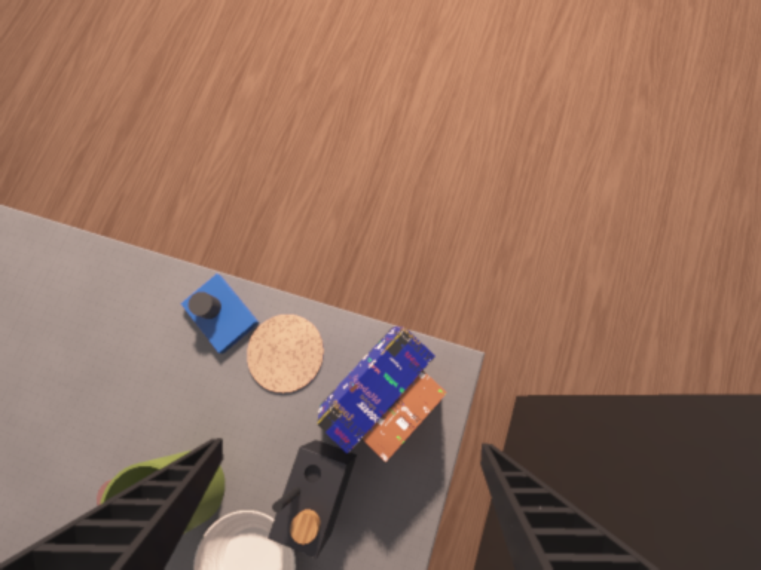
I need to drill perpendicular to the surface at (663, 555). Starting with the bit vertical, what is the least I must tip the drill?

roughly 90°

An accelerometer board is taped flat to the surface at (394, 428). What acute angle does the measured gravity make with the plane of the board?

roughly 90°

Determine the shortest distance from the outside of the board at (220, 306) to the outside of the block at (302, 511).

roughly 6 in

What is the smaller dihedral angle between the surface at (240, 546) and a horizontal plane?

roughly 0°

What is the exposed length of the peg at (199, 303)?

roughly 1 in

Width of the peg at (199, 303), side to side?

roughly 1 in

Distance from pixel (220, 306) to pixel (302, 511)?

roughly 10 in

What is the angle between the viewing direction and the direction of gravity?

roughly 15°

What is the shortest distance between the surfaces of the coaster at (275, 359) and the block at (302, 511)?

roughly 2 in

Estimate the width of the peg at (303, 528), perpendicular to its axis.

roughly 1 in

